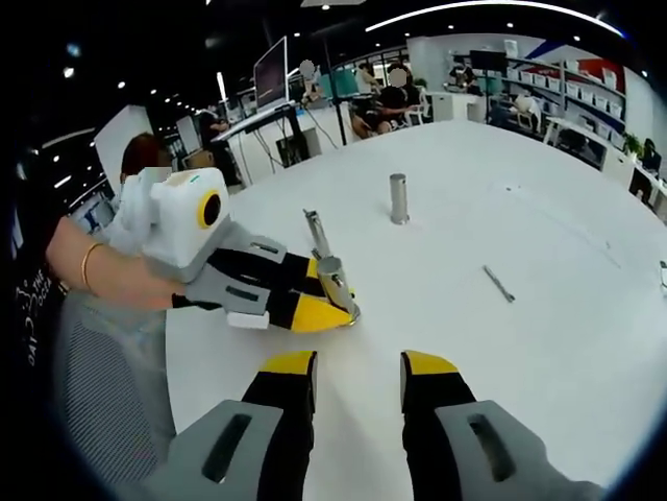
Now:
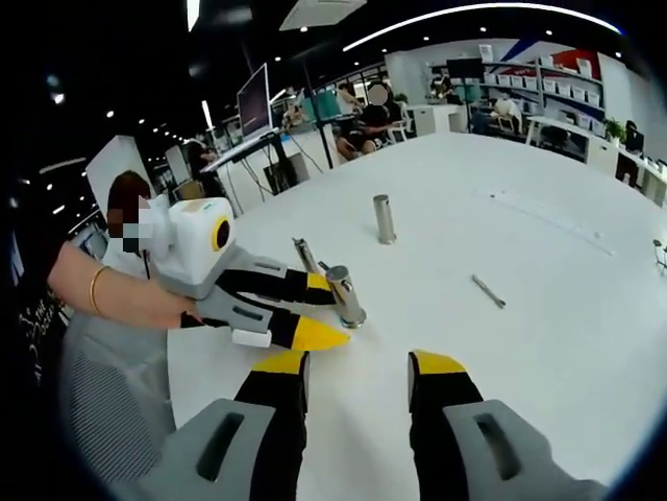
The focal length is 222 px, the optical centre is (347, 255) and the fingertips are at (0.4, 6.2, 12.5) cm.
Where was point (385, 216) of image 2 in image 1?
[400, 196]
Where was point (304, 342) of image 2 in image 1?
[305, 322]
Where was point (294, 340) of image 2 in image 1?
[293, 321]
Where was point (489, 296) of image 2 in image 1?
[499, 289]
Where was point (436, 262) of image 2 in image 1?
[447, 248]
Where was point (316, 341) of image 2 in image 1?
[317, 320]
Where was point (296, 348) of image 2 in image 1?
[296, 329]
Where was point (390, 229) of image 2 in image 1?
[404, 209]
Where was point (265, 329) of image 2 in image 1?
[262, 310]
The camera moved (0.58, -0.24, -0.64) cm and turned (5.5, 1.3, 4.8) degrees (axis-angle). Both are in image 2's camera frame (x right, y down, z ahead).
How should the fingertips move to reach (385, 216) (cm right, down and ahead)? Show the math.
Match in image 1: (400, 196)
Lens distortion: small
Corrected for the turn = (400, 196) rotated by (-5.5, -1.3, -4.8) degrees = (390, 215)
Disparity in x = 390 - 385 = 5 px, too small to triangulate
Estimated depth ≈ 27.5 cm
Right of the camera = (x - centre x) · depth / focal length = (385 - 347) · 27.5 / 222 = 4.7 cm
Down from the camera = (y - centre y) · depth / focal length = (216 - 255) · 27.5 / 222 = -4.8 cm
From the fingertips = (right, down, depth) - fingertips = (4.7, -4.8, 27.5) - (0.4, 6.2, 12.5) = (4.3, -11.0, 15.0) cm
Between the fingers? no
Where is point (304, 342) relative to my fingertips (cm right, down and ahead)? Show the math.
Match in image 1: (305, 322)
Lens distortion: small
Corrected for the turn = (305, 322) rotated by (-5.5, -1.3, -4.8) degrees = (305, 350)
Disparity in y = 350 - 342 = 8 px, too small to triangulate
Estimated depth ≈ 16.5 cm
Right of the camera ≈ -3.4 cm
Down from the camera ≈ 7.0 cm
From the fingertips = (right, down, depth) - fingertips = (-3.4, 7.0, 16.5) - (0.4, 6.2, 12.5) = (-3.8, 0.8, 4.0) cm
Between the fingers? no
